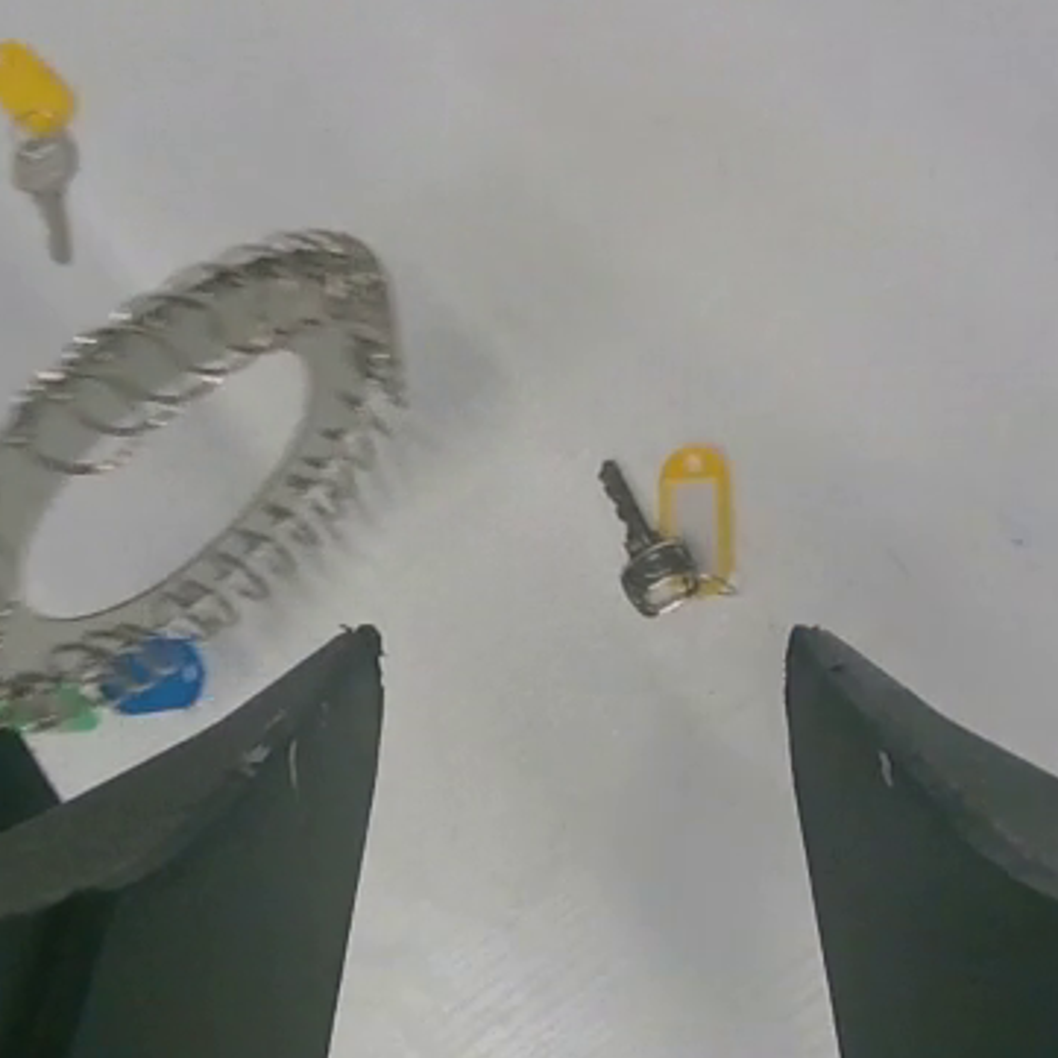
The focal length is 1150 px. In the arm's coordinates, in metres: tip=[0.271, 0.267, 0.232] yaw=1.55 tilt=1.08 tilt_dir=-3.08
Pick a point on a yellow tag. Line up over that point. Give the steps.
Yellow tag: pixel (696, 470)
Going straight down, the gripper lands at: (695, 711)
Error right in the picture ≈ 0.001 m
Error up in the picture ≈ 0.077 m
Picture right, in the arm's axes = (cos(yaw), sin(yaw)) = (cos(1.55), sin(1.55)) = (0.021, 1.000)
Picture up, in the arm's axes = (-sin(yaw), cos(yaw)) = (-1.000, 0.021)
Move = error right * picture right + error up * picture up = 0.001 * (0.021, 1.000) + 0.077 * (-1.000, 0.021) = (-0.077, 0.003) m
Target = tip + move = (0.271, 0.267) + (-0.077, 0.003) = (0.194, 0.270) m
Length of the move = sqrt((-0.077)^2 + 0.003^2) = 0.077 m
Lined up to begin with (within 0.02 m)? 0.077 >= 0.02, so no
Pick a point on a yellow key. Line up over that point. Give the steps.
Yellow key: pixel (13, 74)
Going straight down, the gripper lands at: (695, 711)
Error right in the picture ≈ -0.257 m
Error up in the picture ≈ 0.243 m
Picture right, in the arm's axes = (cos(yaw), sin(yaw)) = (cos(1.55), sin(1.55)) = (0.021, 1.000)
Picture up, in the arm's axes = (-sin(yaw), cos(yaw)) = (-1.000, 0.021)
Move = error right * picture right + error up * picture up = -0.257 * (0.021, 1.000) + 0.243 * (-1.000, 0.021) = (-0.248, -0.252) m
Target = tip + move = (0.271, 0.267) + (-0.248, -0.252) = (0.023, 0.015) m
Length of the move = sqrt((-0.248)^2 + (-0.252)^2) = 0.354 m
Lined up to begin with (within 0.02 m)? 0.354 >= 0.02, so no
